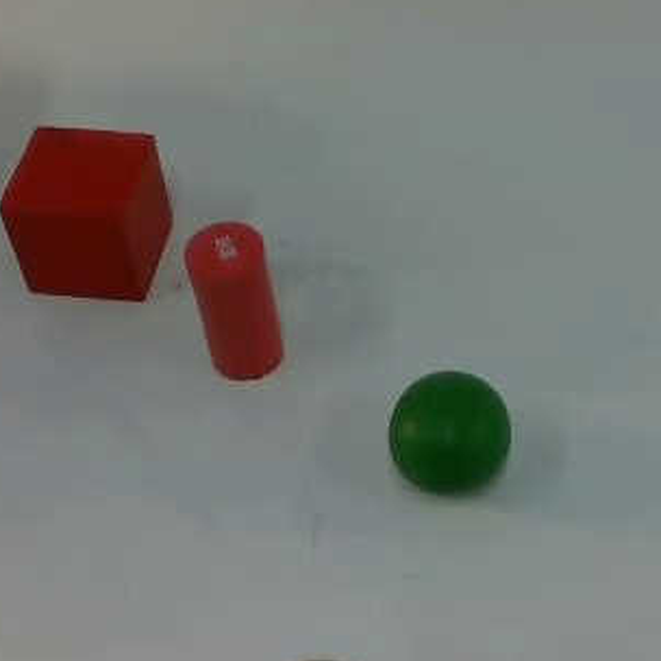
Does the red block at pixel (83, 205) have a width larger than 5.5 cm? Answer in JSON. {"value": true}
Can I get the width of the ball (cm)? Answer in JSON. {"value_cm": 4.1}
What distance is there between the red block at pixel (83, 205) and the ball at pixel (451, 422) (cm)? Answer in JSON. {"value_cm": 16.9}
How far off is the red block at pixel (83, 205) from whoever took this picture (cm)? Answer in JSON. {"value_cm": 50.1}
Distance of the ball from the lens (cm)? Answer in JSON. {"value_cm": 44.5}
